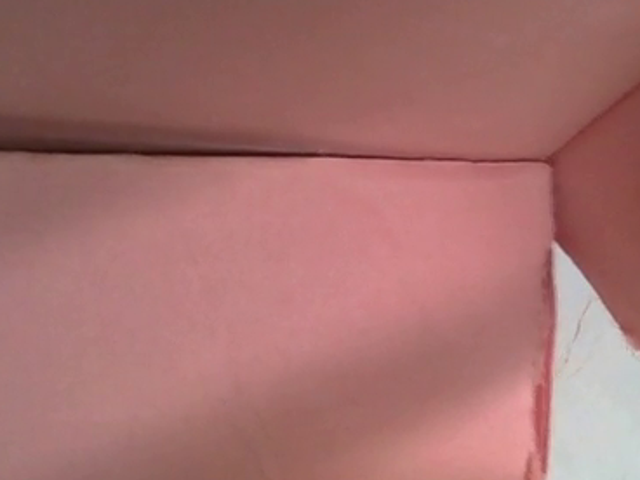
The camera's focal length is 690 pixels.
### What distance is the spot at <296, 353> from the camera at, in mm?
64 mm.

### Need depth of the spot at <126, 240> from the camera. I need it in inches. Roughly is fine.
2 in.

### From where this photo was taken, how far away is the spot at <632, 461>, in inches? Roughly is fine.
8 in.

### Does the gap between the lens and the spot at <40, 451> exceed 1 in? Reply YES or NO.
YES.

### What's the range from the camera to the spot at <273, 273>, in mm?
64 mm.

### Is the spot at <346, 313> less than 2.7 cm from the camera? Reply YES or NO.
NO.

